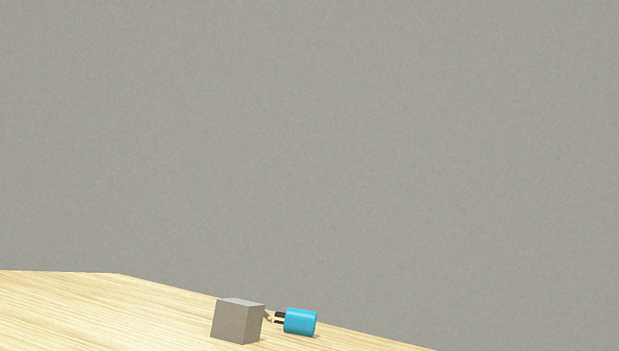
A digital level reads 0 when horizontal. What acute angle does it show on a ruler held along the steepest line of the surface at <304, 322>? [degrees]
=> 88
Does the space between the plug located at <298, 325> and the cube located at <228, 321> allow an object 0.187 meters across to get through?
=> No.
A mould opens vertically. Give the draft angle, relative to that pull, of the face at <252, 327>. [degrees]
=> 0
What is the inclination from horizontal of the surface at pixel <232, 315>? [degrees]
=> 90
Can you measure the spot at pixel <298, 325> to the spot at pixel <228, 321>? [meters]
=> 0.144
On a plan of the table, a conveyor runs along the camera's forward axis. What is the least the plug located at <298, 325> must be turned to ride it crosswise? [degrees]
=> 5
